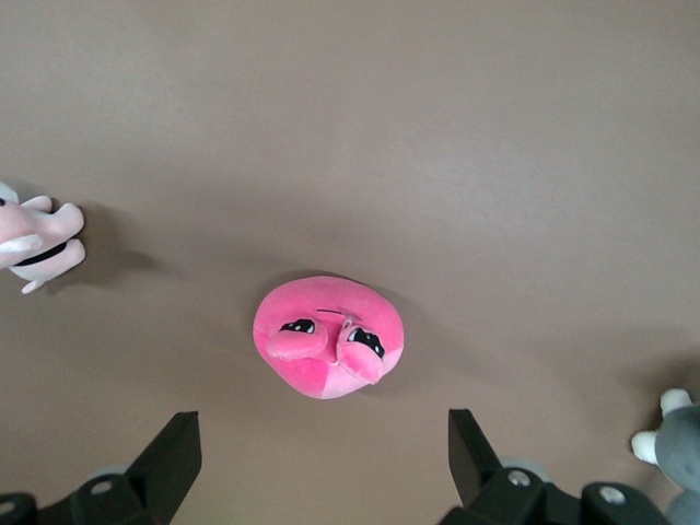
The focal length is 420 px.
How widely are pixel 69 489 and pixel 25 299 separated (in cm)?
32.7

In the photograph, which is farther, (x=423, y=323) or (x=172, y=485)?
(x=423, y=323)

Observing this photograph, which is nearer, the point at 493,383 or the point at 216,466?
the point at 493,383

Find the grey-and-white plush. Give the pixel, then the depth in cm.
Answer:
(678,448), 52.1 cm

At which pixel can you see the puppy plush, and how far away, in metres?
(38, 244), 0.509 metres

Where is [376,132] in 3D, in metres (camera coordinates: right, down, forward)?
(0.032, -0.175, 0.562)

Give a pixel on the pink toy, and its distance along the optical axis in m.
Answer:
(328, 336), 0.458 m

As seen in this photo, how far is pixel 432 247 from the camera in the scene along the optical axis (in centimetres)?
57.8

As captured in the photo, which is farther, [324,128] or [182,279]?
[182,279]

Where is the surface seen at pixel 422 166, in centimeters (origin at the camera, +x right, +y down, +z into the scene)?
(9.3, -13.0, 56.3)

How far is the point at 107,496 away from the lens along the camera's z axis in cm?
10.0

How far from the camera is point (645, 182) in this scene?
21.13 inches

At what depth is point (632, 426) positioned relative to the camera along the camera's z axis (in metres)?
0.588

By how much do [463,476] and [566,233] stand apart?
50.0 centimetres

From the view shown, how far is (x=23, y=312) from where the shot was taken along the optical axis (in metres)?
0.658

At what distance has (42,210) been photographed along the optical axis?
60.7cm

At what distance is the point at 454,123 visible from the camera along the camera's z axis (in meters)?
0.550

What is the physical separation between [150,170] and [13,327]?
1.139ft

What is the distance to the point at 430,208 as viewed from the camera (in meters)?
0.570

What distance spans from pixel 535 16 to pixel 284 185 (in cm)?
38.2
